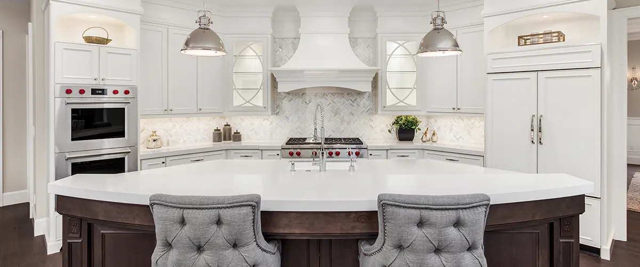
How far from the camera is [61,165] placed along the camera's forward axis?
11.5 ft

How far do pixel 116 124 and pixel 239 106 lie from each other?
1.67 metres

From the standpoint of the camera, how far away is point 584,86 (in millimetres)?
3387

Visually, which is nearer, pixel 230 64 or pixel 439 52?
pixel 439 52

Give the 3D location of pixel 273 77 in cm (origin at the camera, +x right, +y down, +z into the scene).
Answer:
(-66, -81, 531)

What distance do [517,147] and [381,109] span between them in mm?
1856

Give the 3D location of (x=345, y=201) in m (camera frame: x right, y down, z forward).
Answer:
(0.11, 0.30, 1.67)

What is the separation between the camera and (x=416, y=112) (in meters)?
5.11

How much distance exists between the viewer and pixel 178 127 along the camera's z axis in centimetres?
506

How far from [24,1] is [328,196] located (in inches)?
223

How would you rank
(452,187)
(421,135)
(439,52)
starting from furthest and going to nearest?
(421,135) > (439,52) > (452,187)

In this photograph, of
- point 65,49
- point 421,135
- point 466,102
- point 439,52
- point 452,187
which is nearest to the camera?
point 452,187

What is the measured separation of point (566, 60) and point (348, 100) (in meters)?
2.80

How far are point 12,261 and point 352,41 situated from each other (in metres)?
4.59

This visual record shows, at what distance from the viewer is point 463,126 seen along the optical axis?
5.14 m

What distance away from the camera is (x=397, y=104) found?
5.13 m

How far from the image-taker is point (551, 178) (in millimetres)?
2078

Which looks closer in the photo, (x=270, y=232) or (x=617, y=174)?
(x=270, y=232)

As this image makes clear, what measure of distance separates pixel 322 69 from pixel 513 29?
2.31 meters

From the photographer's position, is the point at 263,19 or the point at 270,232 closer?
the point at 270,232

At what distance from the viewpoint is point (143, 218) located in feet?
5.86

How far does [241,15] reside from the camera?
509 cm

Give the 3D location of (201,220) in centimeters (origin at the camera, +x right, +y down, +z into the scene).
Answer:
(-48, 35, 150)
